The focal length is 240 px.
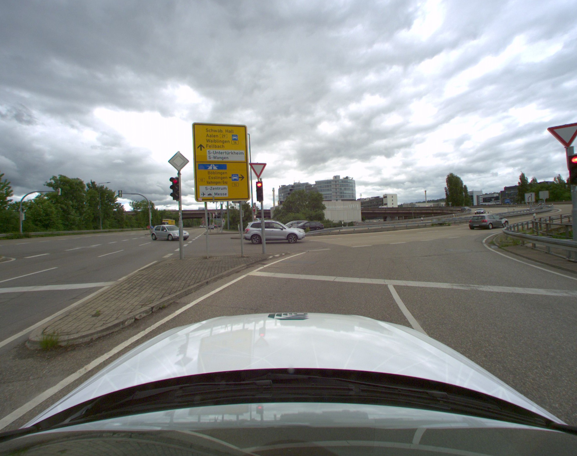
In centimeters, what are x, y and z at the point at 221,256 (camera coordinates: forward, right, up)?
(1077, -299, -123)

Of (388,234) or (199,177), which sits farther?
(388,234)

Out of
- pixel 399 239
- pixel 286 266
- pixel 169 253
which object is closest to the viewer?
pixel 286 266

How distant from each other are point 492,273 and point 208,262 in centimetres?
881

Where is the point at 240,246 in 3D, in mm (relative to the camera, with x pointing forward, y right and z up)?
(16292, -3227, -1214)

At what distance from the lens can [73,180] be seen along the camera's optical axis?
43172 mm

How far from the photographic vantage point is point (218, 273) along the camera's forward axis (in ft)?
22.1

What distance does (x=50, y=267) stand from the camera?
29.2 feet

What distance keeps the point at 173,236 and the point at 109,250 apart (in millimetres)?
7388

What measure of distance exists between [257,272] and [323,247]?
776 cm

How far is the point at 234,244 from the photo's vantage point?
1815 centimetres

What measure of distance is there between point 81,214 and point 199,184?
164 feet

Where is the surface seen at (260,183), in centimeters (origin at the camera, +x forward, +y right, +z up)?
(1101, -129, 201)

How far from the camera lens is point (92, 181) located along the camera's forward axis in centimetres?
5118

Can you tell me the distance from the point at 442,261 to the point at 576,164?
463cm

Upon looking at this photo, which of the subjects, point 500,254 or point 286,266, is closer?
point 286,266

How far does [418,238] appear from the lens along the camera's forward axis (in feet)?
59.2

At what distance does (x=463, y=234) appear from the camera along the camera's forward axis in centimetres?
2038

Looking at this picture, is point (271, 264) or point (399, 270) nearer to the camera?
point (399, 270)

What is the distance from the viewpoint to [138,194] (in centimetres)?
3576

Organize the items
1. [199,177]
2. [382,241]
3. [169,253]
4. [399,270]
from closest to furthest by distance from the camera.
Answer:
[399,270]
[199,177]
[169,253]
[382,241]

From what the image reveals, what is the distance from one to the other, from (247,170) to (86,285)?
6.70m

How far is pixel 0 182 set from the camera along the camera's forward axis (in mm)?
27022
